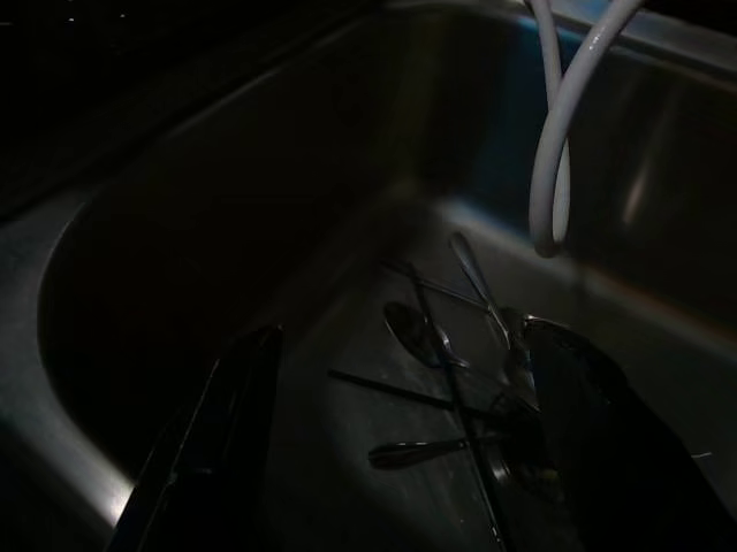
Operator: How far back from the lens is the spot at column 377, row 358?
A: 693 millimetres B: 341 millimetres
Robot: B
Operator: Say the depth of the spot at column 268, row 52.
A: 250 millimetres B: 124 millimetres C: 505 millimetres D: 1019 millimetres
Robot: A
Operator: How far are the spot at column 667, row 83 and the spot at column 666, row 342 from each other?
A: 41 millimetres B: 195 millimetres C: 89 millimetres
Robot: B
